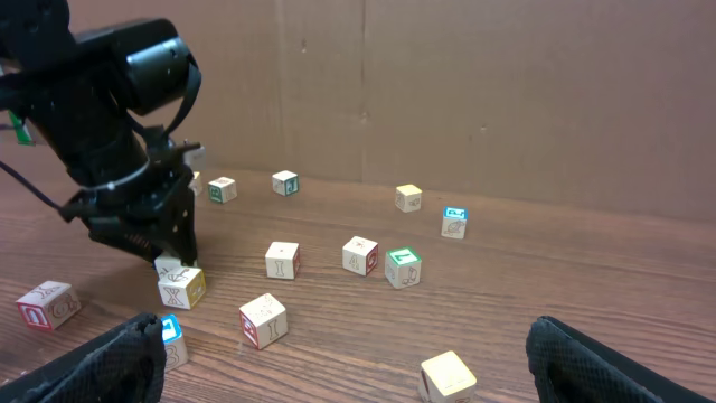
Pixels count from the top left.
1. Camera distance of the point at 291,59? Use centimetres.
Depth: 59.1 centimetres.
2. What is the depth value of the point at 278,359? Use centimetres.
Its depth is about 30.6 centimetres.
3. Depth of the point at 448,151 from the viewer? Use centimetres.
Depth: 58.5 centimetres.
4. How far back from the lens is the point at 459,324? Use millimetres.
Depth: 343 millimetres.
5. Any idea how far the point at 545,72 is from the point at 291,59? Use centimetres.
They're about 38.2 centimetres apart.
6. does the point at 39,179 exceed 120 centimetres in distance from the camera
No
